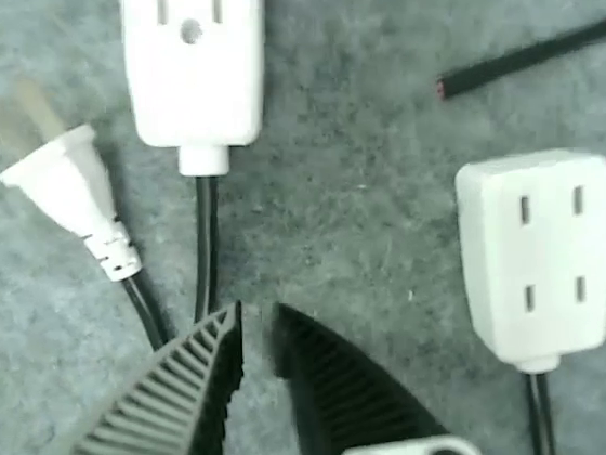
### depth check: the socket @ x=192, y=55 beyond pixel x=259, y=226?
Nope.

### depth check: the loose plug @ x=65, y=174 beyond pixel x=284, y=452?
Nope.

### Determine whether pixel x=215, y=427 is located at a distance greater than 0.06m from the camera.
Yep.

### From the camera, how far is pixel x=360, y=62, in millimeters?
About 118mm.

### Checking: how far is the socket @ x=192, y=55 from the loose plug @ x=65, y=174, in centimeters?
About 3.9cm.

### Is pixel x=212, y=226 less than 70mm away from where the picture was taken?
Nope.

